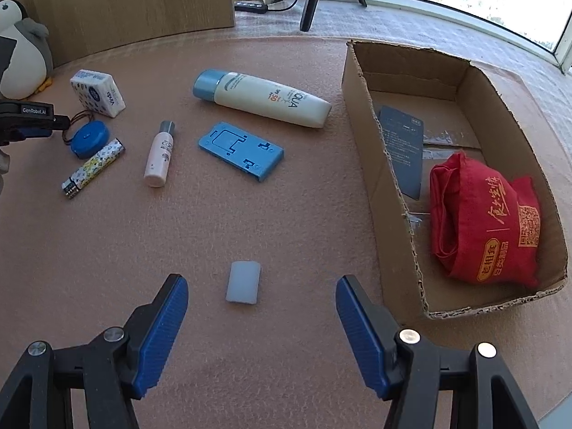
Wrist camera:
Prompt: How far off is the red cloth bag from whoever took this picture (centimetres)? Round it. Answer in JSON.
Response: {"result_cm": 16}

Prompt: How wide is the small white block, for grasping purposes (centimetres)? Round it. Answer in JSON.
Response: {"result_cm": 2}

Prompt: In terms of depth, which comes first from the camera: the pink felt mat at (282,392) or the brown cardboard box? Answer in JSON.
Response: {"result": "pink felt mat"}

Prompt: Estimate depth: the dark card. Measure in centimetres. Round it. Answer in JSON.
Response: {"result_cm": 24}

